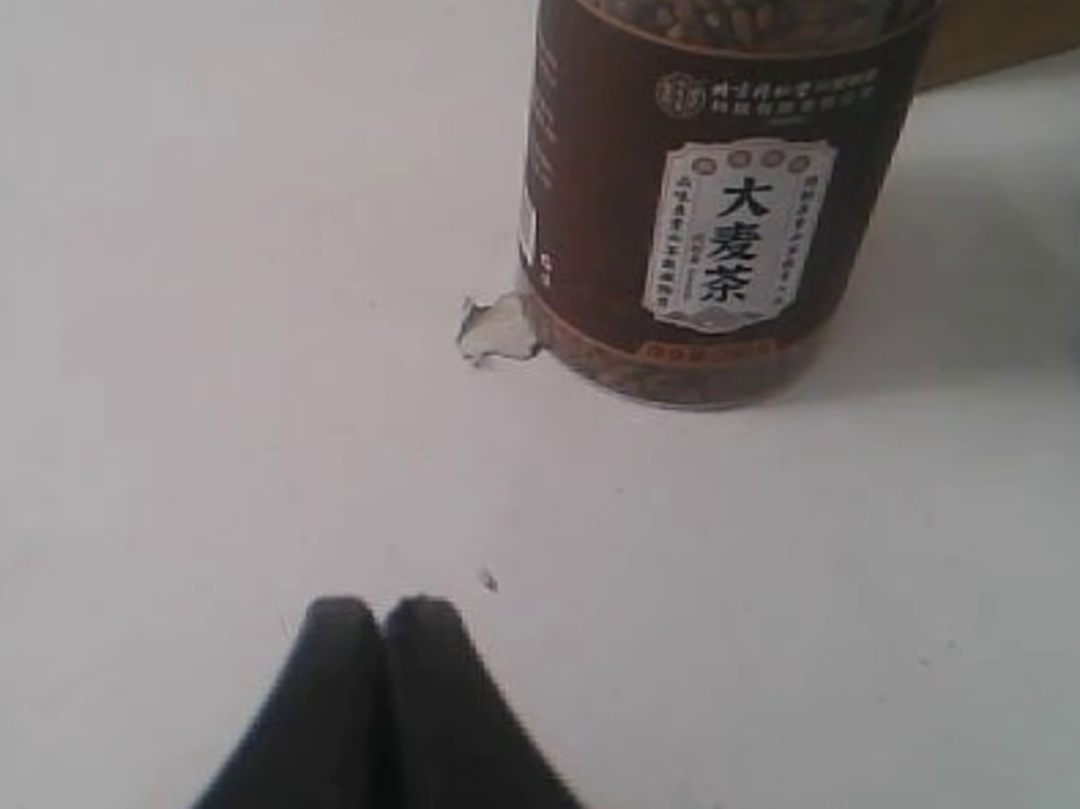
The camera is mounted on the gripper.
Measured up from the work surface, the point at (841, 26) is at 3.9 inches.
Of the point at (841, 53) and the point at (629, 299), the point at (841, 53) is higher.
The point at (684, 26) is 3.9 inches above the work surface.
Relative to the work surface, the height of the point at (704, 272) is 1.7 inches.
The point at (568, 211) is 1.9 inches above the work surface.
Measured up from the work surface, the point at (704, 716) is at 0.0 inches.
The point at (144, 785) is 0.0 inches above the work surface.
